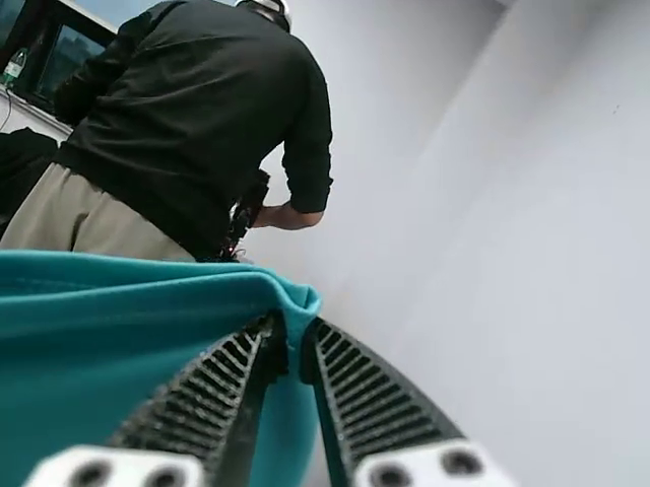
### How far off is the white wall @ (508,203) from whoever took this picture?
~59.0 in

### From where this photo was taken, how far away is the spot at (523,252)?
~52.4 in

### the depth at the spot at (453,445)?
~3.0 in

